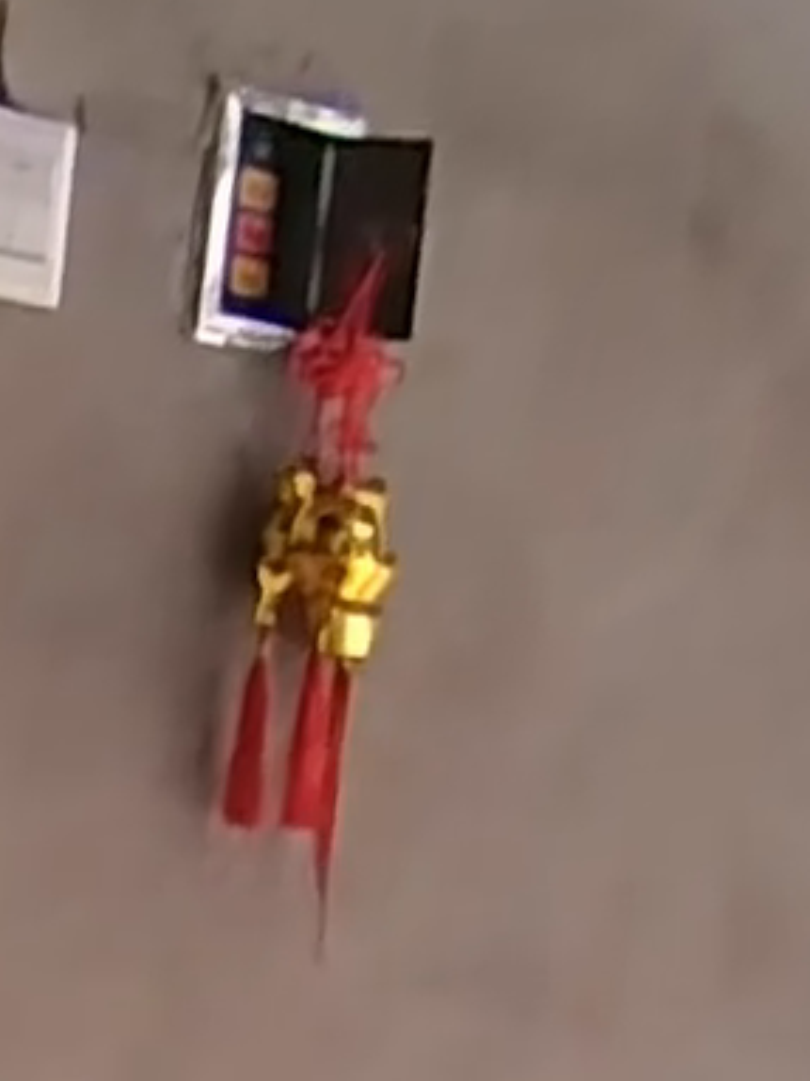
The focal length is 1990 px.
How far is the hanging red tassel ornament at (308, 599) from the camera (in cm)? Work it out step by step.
Edge pixels: (383, 260), (321, 939)
Real span ≈ 33.8 cm
Span in pixels = sqrt((383 - 321)^2 + (939 - 260)^2) = 682 px
Distance from the camera = focal length * real span / span in pixels = 1990 * 33.8 / 682 = 98.6 cm
